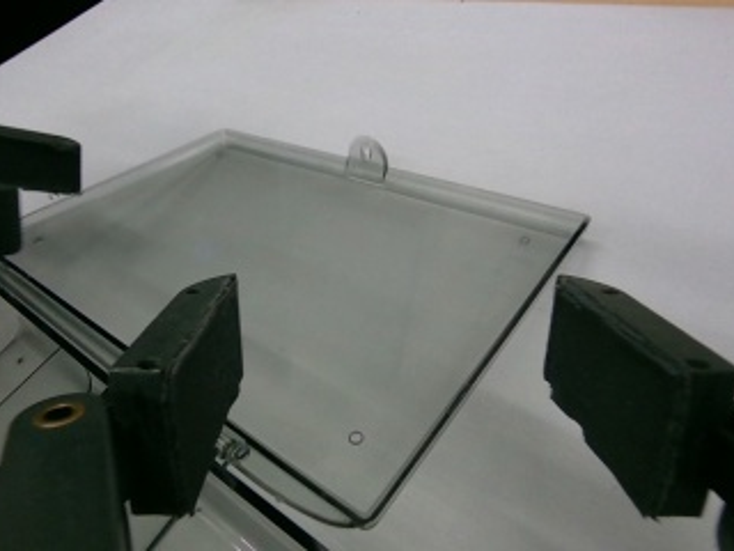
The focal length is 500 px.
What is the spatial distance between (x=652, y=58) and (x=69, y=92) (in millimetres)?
382

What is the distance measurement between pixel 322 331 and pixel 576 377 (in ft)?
0.324

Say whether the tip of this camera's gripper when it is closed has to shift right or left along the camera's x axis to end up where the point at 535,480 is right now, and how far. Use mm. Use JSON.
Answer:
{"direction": "right", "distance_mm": 36}

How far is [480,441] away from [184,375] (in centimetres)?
8.9

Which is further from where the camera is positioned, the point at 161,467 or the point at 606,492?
the point at 606,492

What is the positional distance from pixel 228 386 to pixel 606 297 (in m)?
0.066

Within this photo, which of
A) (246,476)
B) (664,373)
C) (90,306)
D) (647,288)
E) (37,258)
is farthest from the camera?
(37,258)

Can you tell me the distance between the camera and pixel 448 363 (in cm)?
14.9

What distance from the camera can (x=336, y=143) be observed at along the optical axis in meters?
0.238

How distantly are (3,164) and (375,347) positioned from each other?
6.76 inches

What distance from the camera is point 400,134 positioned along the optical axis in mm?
230

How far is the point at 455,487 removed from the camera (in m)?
0.126

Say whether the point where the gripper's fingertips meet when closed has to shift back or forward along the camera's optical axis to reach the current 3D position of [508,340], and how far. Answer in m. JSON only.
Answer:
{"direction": "forward", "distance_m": 0.037}

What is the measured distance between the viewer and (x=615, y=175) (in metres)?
0.182

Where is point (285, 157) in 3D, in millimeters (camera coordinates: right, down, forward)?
(-39, -57, 240)

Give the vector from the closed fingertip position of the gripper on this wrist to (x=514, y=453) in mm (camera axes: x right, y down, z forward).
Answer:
(33, 39, 16)

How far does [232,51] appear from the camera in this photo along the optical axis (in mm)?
341

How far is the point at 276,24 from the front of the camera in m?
0.354

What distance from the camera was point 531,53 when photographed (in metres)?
0.248

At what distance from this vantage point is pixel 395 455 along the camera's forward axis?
5.31 inches

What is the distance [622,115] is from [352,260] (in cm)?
12.4

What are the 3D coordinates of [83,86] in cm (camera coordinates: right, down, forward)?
(-21.4, -14.3, 36.7)

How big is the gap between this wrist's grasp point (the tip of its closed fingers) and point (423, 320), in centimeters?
5.1

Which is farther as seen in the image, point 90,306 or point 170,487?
point 90,306

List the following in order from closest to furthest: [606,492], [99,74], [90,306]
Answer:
1. [606,492]
2. [90,306]
3. [99,74]

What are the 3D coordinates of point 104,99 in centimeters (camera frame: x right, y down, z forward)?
(-18.4, -12.3, 34.1)

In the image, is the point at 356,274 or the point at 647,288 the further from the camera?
the point at 356,274
